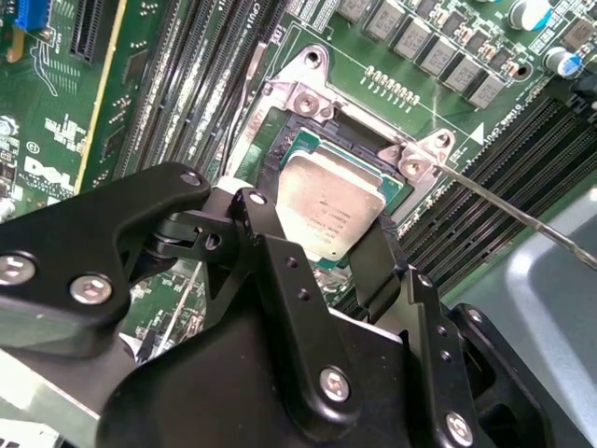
Quick one: depth of the cpu @ <329, 207>?
Answer:
~14.5 cm
Quick one: depth of pixel <55, 24>?
Answer:
~12.3 cm
Quick one: depth of pixel <419, 201>?
Answer:
~15.2 cm
Quick one: depth of pixel <441, 432>?
Answer:
~6.6 cm
Quick one: depth of pixel <277, 249>?
Answer:
~8.9 cm
